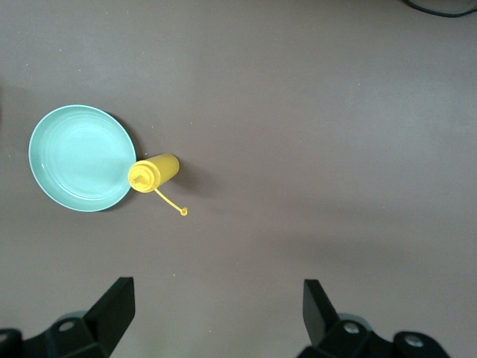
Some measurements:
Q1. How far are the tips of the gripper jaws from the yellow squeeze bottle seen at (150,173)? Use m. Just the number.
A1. 0.279

